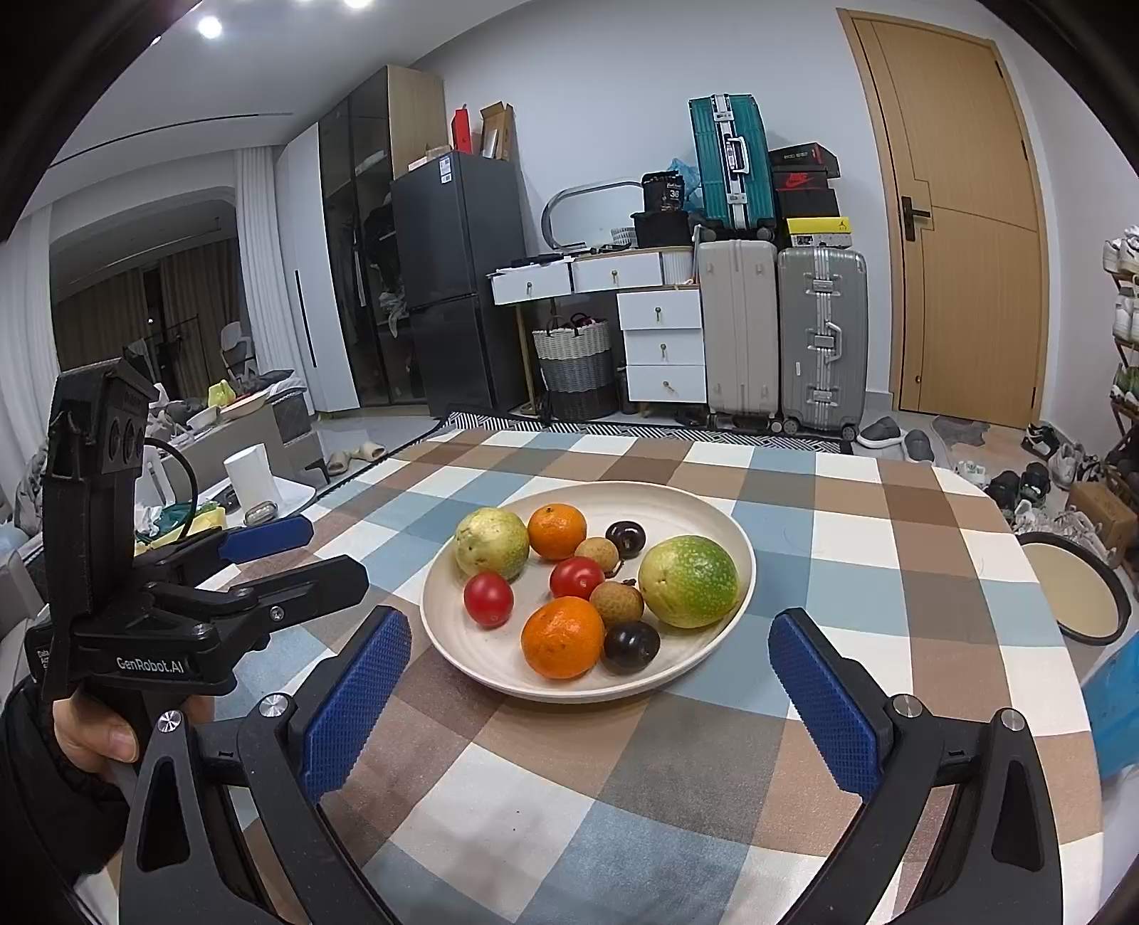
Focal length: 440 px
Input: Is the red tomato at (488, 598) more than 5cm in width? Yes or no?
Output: No
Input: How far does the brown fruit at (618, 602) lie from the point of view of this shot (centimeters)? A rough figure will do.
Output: 22cm
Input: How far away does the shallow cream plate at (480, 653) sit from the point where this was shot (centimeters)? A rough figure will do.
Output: 22cm
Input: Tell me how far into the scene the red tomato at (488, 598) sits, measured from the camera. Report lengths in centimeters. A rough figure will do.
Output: 23cm
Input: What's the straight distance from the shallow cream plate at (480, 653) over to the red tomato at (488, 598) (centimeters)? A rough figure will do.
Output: 3cm
